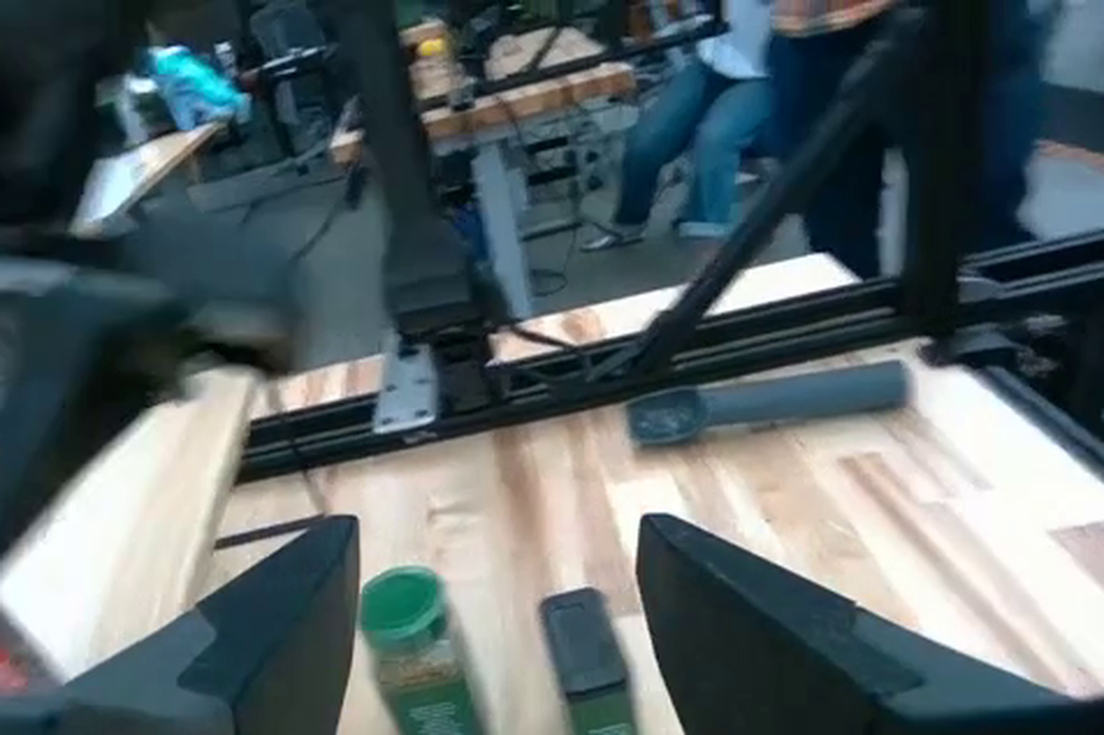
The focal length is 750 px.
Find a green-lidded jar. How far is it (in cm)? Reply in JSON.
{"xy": [407, 622], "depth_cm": 33.7}
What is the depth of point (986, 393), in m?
0.520
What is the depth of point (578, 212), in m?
3.226
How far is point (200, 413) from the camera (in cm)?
47.0
